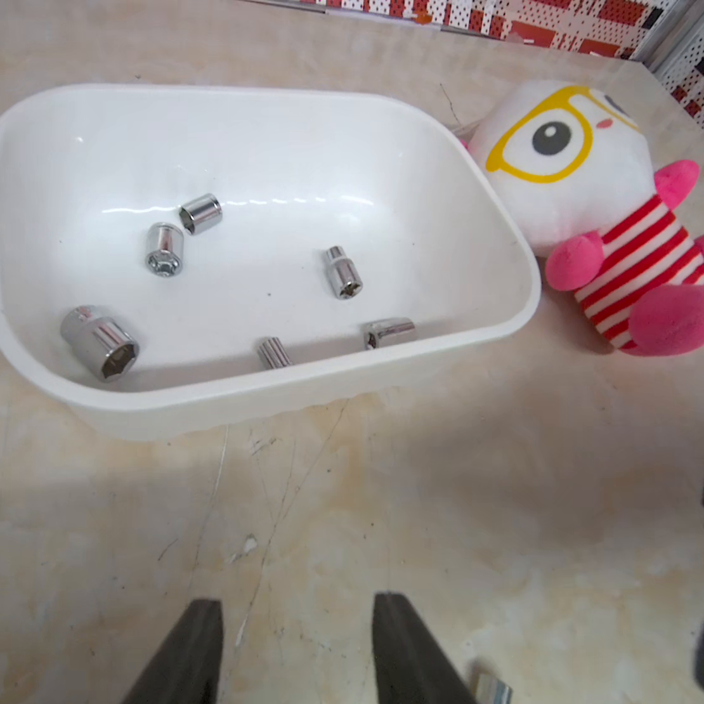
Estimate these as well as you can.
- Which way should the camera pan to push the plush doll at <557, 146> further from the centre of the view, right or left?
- Left.
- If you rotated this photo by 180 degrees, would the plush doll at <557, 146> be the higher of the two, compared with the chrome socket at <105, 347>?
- No.
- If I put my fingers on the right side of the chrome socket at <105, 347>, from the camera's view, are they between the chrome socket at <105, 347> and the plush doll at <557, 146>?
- Yes.
